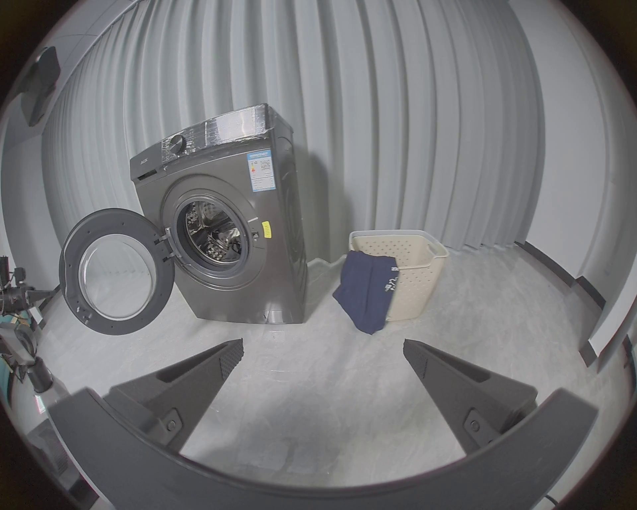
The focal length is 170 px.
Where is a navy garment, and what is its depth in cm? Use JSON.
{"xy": [366, 289], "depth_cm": 57.7}
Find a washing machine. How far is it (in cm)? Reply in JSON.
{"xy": [220, 227], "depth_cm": 85.0}
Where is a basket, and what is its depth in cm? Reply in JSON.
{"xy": [419, 255], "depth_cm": 79.2}
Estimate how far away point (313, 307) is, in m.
0.871
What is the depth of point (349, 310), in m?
0.645
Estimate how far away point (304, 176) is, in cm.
95.0
